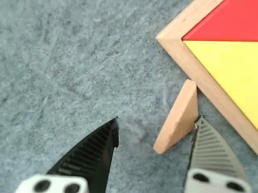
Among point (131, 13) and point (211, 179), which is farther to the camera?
point (131, 13)

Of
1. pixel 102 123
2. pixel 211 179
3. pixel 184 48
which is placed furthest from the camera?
pixel 102 123

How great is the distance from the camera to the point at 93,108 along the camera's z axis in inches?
4.90

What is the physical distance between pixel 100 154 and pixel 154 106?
0.05m

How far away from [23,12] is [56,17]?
1.9 cm

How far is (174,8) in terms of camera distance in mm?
99

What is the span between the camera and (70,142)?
13.6 centimetres

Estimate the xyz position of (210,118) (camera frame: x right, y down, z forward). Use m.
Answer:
(0.055, 0.014, 0.122)

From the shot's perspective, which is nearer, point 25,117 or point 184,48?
point 184,48

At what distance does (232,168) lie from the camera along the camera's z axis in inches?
3.03

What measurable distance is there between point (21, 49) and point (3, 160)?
0.310 feet

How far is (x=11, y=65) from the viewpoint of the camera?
116mm

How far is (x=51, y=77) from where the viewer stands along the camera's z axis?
118mm

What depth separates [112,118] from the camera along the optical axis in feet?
0.41

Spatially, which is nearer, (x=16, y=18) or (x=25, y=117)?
(x=16, y=18)

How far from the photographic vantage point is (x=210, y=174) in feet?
0.24

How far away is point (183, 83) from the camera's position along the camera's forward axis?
11.4cm

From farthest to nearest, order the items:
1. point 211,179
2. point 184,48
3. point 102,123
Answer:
point 102,123 > point 184,48 > point 211,179

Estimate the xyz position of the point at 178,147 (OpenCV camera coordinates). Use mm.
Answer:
(36, 36, 132)

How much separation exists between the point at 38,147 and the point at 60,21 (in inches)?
3.68

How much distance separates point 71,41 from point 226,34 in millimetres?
85

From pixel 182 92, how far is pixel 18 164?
140 mm

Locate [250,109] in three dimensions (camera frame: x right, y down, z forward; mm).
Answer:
(72, 8, 108)
